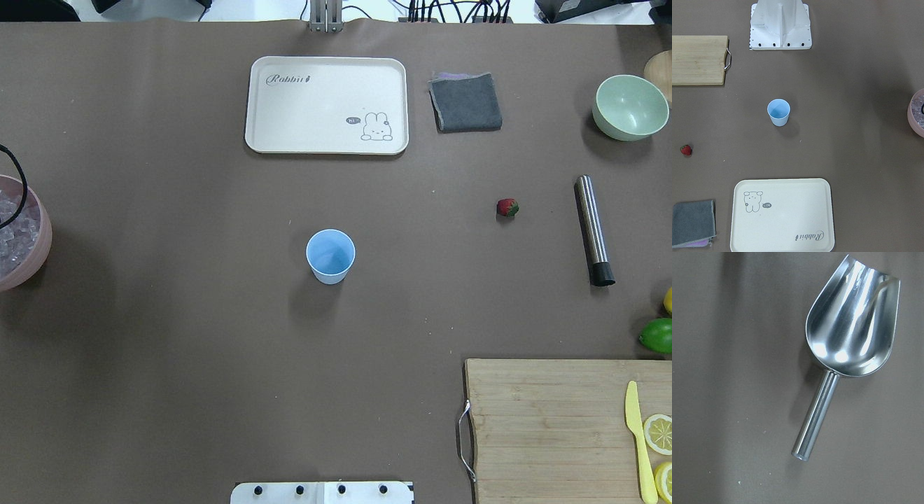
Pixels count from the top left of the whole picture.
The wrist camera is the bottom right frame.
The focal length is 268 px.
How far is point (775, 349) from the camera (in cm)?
31.8
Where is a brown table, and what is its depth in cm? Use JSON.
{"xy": [690, 412], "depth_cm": 31.1}
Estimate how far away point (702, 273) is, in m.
0.314
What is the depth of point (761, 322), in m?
0.318
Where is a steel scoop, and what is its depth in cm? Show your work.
Position in the image: (850, 331)
Edges: (791, 453), (879, 271)
Size in pixels = √((879 - 791)² + (453 - 271)²) = 202 px
Real size ≈ 23.2 cm
Depth = focal length × real size / size in pixels = 268 × 23.2 / 202 = 30.8 cm
